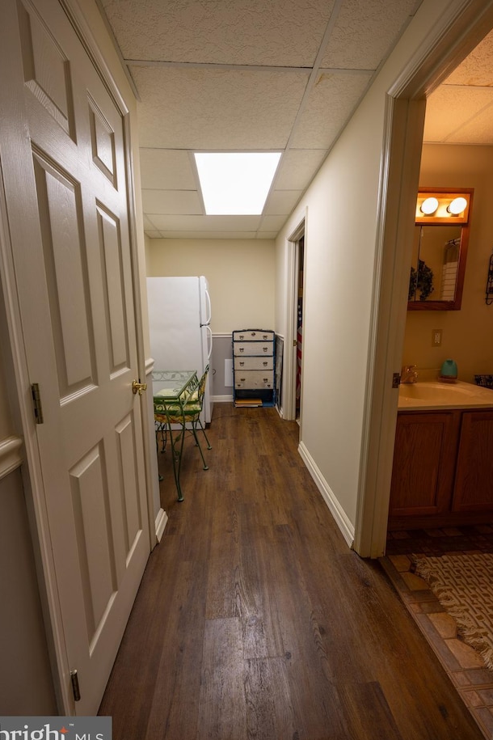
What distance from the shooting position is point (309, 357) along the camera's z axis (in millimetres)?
2586

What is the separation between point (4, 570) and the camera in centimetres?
58

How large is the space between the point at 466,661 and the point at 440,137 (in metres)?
2.73

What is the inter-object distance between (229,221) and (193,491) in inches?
115

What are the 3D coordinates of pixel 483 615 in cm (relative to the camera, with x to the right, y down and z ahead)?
(105, 109, 129)

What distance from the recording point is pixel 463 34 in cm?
93

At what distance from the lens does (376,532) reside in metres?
1.58

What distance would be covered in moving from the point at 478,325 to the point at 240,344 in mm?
2681

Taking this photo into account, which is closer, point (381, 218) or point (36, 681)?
point (36, 681)

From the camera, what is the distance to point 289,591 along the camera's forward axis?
142 centimetres

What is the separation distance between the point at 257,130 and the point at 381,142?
32.3 inches

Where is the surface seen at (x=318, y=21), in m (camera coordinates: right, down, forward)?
(0.27, -1.33, 1.09)

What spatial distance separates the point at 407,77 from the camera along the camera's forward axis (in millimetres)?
1117

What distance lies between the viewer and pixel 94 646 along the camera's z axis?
95cm

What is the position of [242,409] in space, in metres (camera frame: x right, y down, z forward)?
(-0.05, 0.57, 4.13)

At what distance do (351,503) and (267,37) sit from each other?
2257 mm

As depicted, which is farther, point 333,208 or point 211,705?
point 333,208

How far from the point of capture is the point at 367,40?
46.4 inches

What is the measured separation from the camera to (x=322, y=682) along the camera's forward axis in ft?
3.48

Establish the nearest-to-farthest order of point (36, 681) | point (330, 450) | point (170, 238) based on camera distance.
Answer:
point (36, 681) < point (330, 450) < point (170, 238)

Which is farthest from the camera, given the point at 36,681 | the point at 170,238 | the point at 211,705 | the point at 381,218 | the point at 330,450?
the point at 170,238

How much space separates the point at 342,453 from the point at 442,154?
209cm

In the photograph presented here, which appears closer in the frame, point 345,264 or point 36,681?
point 36,681
